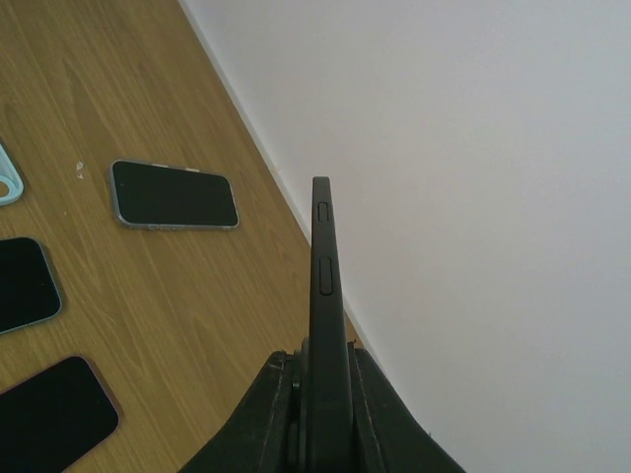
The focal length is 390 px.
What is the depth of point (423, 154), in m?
0.482
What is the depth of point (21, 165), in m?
0.335
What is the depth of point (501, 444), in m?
0.553
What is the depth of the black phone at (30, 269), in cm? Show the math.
Real size ~ 6.9 cm
Endpoints: (30, 238), (30, 323)
Size in pixels = 323 - 238 = 85 px
Distance = focal length * real size / size in pixels = 390 * 6.9 / 85 = 31.7 cm
